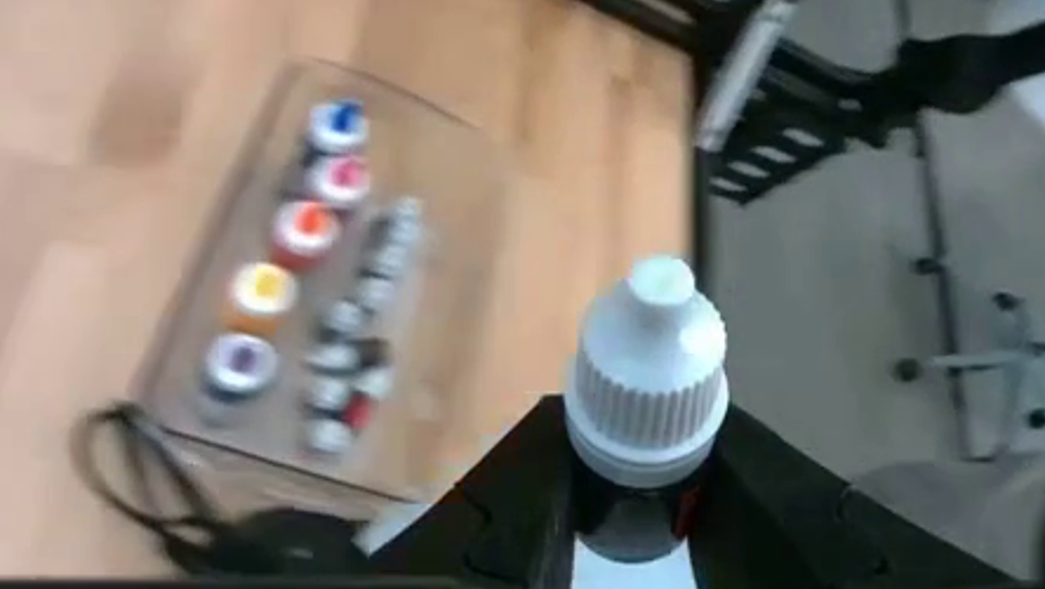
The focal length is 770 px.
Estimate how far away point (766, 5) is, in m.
0.708
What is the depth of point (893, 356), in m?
2.133
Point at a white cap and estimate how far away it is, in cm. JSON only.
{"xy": [648, 394], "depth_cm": 8.1}
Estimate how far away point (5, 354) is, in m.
0.413
